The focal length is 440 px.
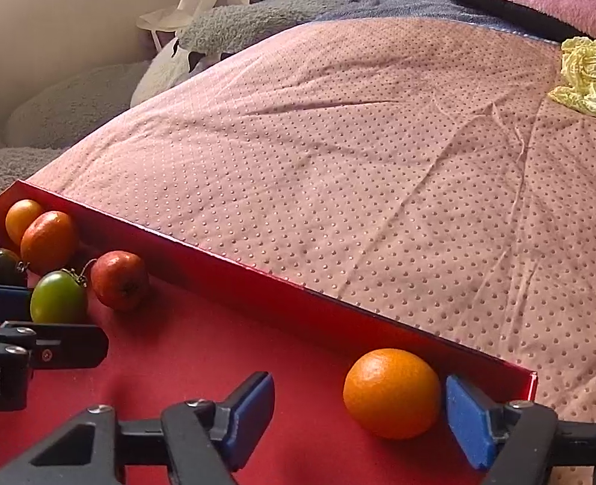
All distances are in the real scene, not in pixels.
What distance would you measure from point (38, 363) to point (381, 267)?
166 mm

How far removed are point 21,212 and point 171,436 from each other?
0.242 m

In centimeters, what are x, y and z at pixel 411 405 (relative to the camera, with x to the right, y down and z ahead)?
(3.9, 5.7, 14.6)

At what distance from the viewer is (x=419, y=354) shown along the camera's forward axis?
0.164 metres

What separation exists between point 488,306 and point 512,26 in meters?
0.410

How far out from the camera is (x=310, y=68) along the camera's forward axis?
377 millimetres

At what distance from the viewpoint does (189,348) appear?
200mm

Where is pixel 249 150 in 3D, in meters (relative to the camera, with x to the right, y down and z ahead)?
(-0.035, -0.065, 0.312)

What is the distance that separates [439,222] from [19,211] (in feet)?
0.861

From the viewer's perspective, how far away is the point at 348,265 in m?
0.229

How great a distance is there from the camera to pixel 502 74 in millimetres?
360

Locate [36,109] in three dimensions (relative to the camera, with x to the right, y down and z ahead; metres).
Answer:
(-0.619, -0.317, 0.895)

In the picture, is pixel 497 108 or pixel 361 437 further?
pixel 497 108

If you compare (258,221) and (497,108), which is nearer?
(258,221)

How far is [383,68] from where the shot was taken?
1.232ft

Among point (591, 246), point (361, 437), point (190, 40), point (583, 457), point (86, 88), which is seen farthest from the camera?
point (86, 88)

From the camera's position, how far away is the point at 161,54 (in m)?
0.924

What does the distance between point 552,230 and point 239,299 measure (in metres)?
0.174

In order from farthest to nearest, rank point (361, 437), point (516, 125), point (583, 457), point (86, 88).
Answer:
point (86, 88) > point (516, 125) > point (361, 437) > point (583, 457)

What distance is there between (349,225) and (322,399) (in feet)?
0.347

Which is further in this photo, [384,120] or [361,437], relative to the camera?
[384,120]

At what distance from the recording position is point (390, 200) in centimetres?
25.9

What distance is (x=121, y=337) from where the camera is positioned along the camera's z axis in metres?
0.210
